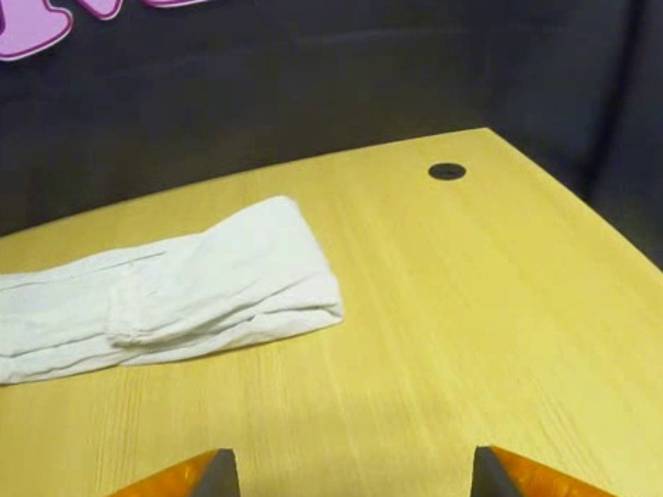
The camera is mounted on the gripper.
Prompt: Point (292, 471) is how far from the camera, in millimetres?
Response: 321mm.

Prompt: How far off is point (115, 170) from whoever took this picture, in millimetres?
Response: 666mm.

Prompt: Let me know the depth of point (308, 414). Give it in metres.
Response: 0.368m.

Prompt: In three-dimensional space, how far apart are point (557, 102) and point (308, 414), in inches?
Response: 28.4in.

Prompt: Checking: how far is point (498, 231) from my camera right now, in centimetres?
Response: 53.7cm.

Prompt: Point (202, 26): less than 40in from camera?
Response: Yes.

